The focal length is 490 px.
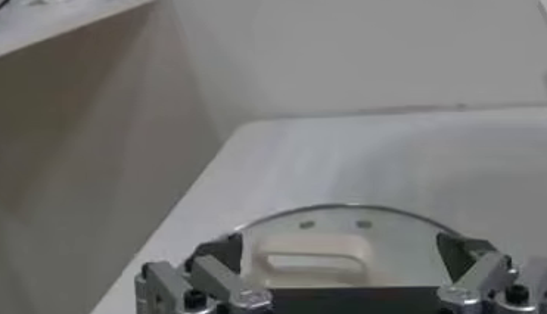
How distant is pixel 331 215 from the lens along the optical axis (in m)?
0.463

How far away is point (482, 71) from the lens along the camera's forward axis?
0.625m

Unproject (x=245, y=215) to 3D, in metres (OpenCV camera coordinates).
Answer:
(-0.028, 0.060, 0.507)

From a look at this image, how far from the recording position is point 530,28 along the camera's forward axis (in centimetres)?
58.4

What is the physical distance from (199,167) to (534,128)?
506 millimetres

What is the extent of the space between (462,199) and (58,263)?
82.5cm

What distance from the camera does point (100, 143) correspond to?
841mm

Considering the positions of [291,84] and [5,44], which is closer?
[5,44]

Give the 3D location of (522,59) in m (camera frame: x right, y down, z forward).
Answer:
(0.328, -0.127, 0.603)

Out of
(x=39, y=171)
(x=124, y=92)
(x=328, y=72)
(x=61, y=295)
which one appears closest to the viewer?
(x=328, y=72)

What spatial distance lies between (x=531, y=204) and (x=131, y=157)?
625mm

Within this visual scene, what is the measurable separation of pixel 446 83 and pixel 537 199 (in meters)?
0.249

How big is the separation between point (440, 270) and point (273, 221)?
16.4 centimetres

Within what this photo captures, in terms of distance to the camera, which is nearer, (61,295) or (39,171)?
(39,171)

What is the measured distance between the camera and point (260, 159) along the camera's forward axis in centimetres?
61.6

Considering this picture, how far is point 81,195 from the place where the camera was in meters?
0.904

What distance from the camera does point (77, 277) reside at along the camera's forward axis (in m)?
1.006

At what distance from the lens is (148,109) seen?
2.589ft

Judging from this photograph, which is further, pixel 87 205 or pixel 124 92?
pixel 87 205

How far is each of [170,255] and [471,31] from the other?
0.458 meters

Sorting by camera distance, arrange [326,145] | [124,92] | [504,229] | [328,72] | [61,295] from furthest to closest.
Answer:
[61,295] > [124,92] > [328,72] > [326,145] > [504,229]

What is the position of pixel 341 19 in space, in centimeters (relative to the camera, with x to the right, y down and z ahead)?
(9.3, -18.7, 64.6)

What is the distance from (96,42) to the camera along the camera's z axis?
29.88 inches
